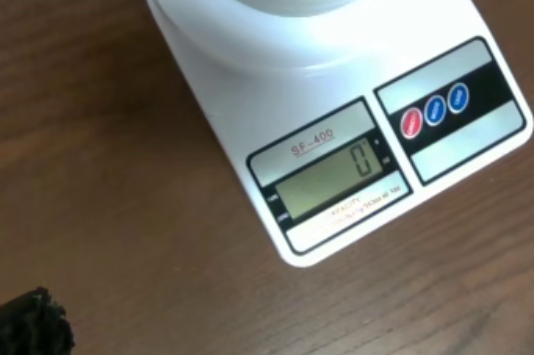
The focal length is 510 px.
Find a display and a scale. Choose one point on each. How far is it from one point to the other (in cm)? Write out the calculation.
Display: pixel (353, 166), depth ≈ 25.4 cm
Scale: pixel (362, 100), depth ≈ 25.7 cm
Difference across the image ≈ 3.3 cm
Depth difference = 25.7 - 25.4 = 0.3 cm
Straight-line distance = sqrt(difference across the image^2 + depth difference^2) = sqrt(3.3^2 + 0.3^2) = 3.3 cm
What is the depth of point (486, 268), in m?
0.269
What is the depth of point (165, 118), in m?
0.268
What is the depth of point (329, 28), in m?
0.241
